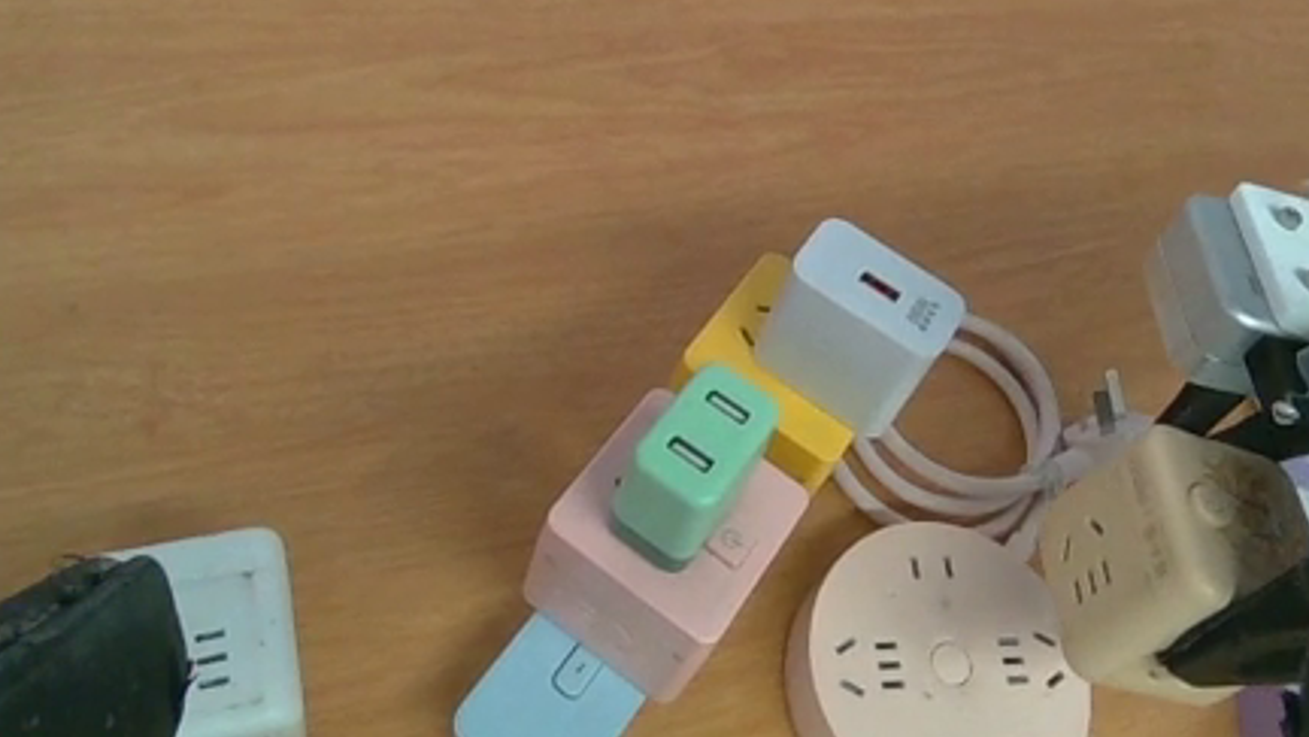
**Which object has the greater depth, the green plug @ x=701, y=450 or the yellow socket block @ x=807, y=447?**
the yellow socket block

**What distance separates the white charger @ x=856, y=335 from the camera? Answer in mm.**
approximately 345 millimeters

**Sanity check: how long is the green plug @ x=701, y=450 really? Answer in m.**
approximately 0.055 meters

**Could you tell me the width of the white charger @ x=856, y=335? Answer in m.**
approximately 0.049 meters

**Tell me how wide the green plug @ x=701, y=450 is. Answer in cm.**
approximately 2.8 centimeters

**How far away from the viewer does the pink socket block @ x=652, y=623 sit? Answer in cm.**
approximately 33.1 centimeters

